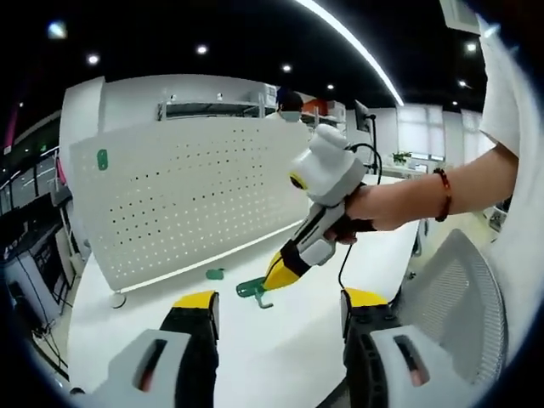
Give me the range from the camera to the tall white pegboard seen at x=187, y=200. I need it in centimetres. 38.8 centimetres
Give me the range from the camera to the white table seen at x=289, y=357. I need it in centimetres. 19.6 centimetres
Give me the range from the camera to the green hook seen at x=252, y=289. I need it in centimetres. 20.5 centimetres
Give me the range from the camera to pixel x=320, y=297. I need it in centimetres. 31.6 centimetres
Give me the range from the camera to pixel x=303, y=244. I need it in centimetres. 18.4 centimetres
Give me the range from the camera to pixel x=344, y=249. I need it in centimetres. 47.6 centimetres
